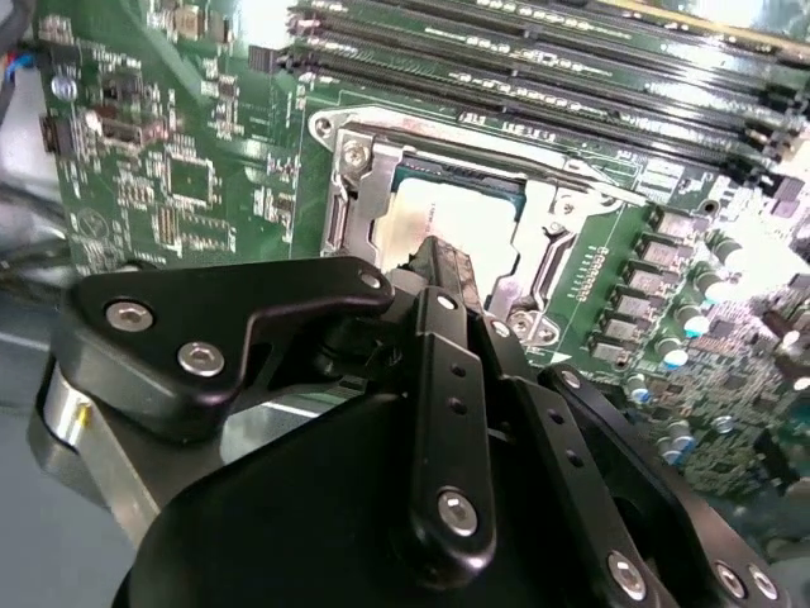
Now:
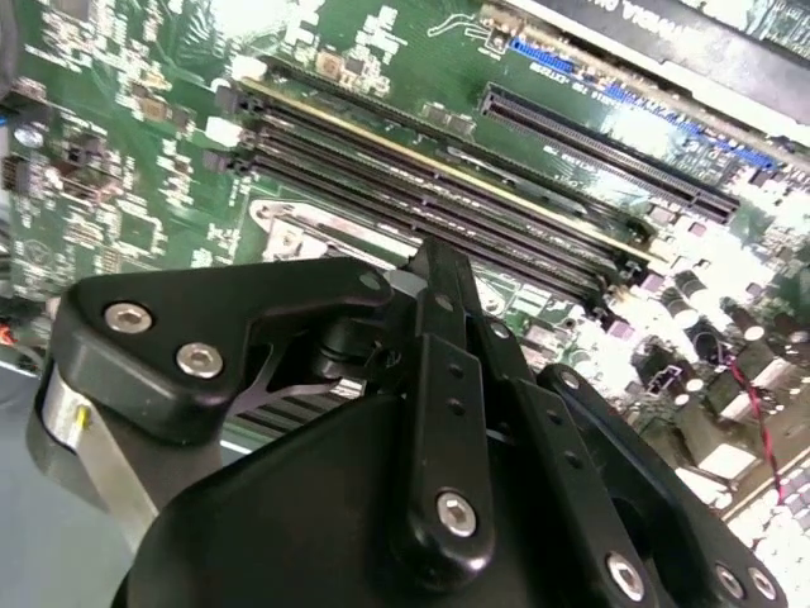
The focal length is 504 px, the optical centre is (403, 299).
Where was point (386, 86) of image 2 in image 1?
out of view
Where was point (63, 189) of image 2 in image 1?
[107, 134]
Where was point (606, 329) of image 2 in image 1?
[771, 196]
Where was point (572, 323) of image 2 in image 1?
[714, 206]
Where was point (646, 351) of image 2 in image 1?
out of view
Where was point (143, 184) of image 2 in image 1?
[189, 119]
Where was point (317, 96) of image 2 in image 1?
out of view
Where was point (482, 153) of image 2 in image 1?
out of view
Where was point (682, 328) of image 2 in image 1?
out of view
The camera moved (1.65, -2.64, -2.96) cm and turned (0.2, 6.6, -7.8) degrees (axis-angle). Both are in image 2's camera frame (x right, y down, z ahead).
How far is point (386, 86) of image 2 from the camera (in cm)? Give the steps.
In image 1: out of view, so can't triangulate
Depth by eye ≈ 16.2 cm
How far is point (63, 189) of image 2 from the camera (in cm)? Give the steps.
In image 1: (107, 134)
Lens distortion: small
Without the rotation = (107, 134) rotated by (-0.2, -6.6, 7.8) degrees = (52, 78)
Shift in y = 78 − 189 = -111 px
Pixels from centre = 78 − 299 = -221 px
Depth = (focal length × move down − pixels from centre × move ahead) / shift = (504 × (-2.64) − (-221) × (-2.96)) / (-111) = (-1330.56 − 654.16) / (-111) = -1984.72 / (-111) = 17.9 cm
